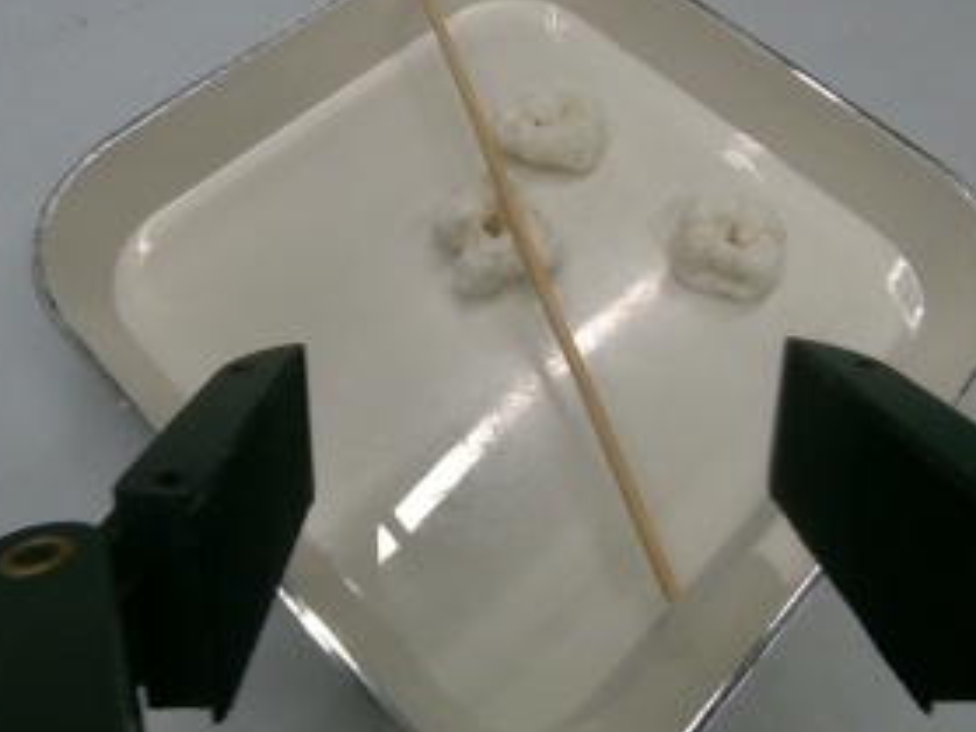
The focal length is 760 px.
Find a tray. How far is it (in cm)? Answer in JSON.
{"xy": [236, 239], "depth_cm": 16.3}
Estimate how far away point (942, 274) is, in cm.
15.8
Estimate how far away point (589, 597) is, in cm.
13.3
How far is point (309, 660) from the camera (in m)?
0.129
